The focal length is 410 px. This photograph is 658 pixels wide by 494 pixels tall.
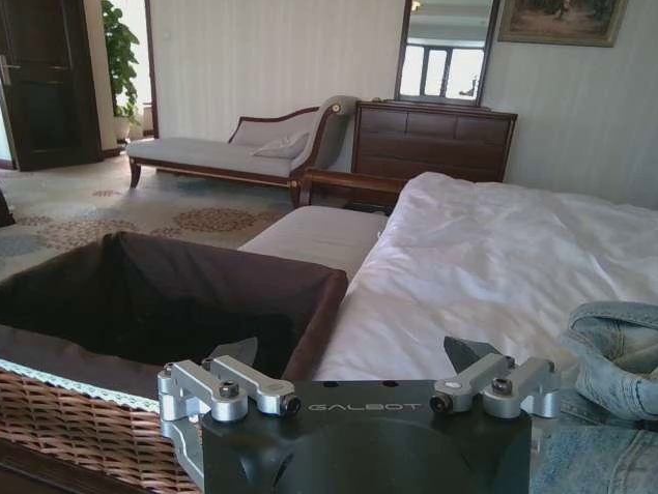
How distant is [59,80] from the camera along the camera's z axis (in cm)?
391.7

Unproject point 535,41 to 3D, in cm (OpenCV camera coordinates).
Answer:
(156.3, -155.6, 308.4)

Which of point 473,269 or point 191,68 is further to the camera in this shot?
point 191,68

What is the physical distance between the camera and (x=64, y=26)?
389.2 cm

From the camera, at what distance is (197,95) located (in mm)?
3902

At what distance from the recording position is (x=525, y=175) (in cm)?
340.6

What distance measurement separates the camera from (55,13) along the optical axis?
379.2 centimetres

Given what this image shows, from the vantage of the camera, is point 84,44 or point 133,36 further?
point 133,36

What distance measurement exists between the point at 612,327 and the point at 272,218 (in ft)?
8.978

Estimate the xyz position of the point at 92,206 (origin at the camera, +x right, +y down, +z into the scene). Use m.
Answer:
(-1.728, -0.295, 2.973)

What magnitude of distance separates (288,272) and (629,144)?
3559 millimetres

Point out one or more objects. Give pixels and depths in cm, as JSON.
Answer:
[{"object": "dark-lined wicker basket", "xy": [153, 308], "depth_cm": 70.4}]

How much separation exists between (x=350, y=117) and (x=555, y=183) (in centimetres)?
178.3

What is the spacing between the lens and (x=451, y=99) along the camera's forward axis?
3.336 metres

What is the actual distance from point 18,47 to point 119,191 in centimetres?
156.6

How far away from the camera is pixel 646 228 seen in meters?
1.205

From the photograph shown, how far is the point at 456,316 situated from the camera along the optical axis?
61.2cm

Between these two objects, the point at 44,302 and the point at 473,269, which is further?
the point at 473,269
